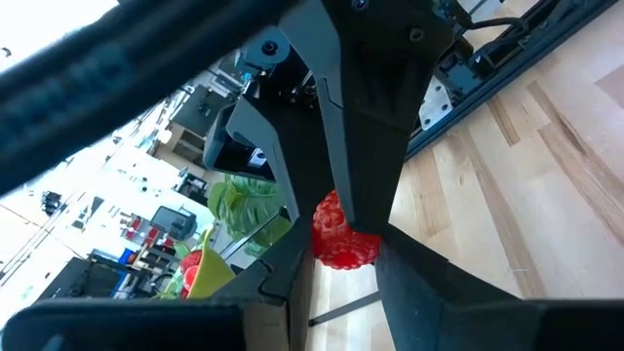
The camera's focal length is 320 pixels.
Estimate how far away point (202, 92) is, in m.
4.238
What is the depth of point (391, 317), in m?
0.087
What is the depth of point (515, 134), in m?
0.337
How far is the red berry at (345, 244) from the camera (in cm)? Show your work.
True span ≈ 2.0 cm
Edge pixels: (315, 213), (364, 263)
Span in pixels = √((364 − 315)² + (263 − 213)²) = 70 px
Distance = focal length × true span ÷ span in pixels = 320 × 2.0 ÷ 70 = 9.1 cm
